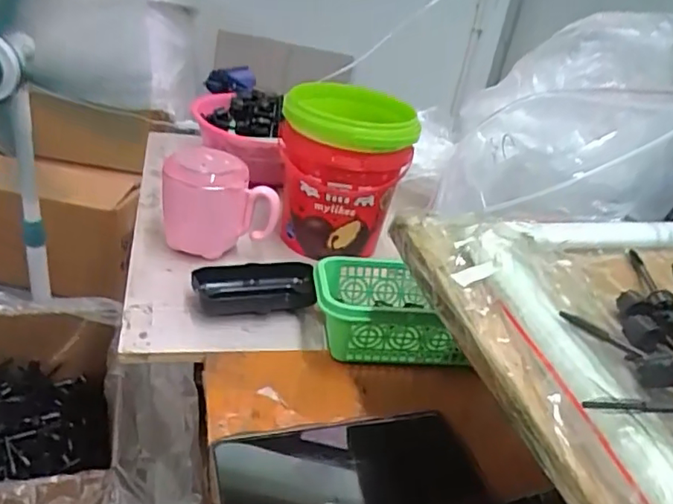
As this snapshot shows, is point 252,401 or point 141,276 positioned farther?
point 141,276

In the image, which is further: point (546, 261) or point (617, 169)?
point (617, 169)

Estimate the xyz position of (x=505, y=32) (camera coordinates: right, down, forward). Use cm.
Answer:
(50.1, -65.4, 170.7)

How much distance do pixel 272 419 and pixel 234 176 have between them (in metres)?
0.228

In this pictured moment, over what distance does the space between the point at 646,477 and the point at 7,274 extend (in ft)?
5.706

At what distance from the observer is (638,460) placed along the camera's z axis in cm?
21.1

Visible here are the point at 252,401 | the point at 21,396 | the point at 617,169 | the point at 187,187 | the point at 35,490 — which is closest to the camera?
the point at 252,401

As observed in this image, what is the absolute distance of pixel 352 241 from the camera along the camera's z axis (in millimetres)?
585

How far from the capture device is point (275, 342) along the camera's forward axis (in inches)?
19.07

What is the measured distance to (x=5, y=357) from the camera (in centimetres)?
87.4

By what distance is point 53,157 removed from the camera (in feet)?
5.280

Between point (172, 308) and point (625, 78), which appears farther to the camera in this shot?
point (625, 78)

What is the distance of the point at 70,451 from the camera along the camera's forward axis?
31.41 inches

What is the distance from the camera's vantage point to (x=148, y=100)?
1735mm

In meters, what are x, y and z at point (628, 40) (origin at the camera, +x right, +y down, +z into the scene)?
(0.322, -0.233, 0.633)

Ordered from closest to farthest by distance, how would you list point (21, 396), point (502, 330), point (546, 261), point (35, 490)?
point (502, 330)
point (546, 261)
point (35, 490)
point (21, 396)

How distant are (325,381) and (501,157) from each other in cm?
33.8

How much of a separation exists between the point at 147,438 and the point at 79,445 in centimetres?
9.4

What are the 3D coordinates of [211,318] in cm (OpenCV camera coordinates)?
(-10.6, 5.7, 49.0)

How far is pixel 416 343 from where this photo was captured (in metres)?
0.454

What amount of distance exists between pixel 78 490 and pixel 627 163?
634 millimetres

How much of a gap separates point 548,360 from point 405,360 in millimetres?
207

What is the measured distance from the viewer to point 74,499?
0.623 metres
